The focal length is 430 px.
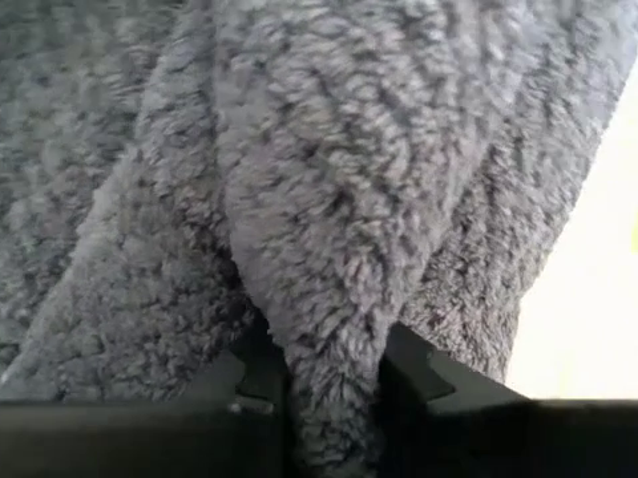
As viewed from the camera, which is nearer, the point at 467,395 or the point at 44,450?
the point at 44,450

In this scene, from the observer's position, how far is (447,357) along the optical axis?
73mm

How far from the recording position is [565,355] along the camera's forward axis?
0.241 metres

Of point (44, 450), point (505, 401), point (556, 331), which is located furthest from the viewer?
point (556, 331)

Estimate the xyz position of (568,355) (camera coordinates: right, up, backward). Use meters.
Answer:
(0.134, -0.063, -0.242)

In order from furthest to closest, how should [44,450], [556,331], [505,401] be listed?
1. [556,331]
2. [505,401]
3. [44,450]

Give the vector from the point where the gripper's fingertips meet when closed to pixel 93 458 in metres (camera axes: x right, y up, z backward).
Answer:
(-0.019, 0.002, 0.076)

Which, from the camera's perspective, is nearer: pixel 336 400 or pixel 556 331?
pixel 336 400

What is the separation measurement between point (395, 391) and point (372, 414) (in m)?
0.010

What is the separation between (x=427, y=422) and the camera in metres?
0.058

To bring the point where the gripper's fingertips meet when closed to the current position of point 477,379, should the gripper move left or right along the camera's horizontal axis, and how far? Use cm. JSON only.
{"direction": "right", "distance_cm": 2.3}

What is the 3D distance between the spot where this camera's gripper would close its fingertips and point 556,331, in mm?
178

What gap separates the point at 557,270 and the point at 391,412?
7.69 inches

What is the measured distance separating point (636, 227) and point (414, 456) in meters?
0.263

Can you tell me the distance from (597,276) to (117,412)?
27.3cm

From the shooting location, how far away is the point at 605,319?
25.6 cm

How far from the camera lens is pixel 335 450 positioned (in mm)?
76

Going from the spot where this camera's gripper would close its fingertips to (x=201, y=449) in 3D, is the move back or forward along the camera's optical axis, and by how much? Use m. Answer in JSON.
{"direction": "back", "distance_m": 0.075}

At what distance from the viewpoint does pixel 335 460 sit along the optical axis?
7.6 centimetres

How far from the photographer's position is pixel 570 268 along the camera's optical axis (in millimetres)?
237

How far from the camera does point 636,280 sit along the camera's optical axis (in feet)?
0.877

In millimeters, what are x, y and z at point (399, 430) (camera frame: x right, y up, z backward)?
(12, -30, -68)

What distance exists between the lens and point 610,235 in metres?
0.251

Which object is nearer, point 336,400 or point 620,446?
point 620,446

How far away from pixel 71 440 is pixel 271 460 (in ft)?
0.084

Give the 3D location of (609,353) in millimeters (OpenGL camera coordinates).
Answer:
(167, -66, -261)

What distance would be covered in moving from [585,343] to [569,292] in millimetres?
34
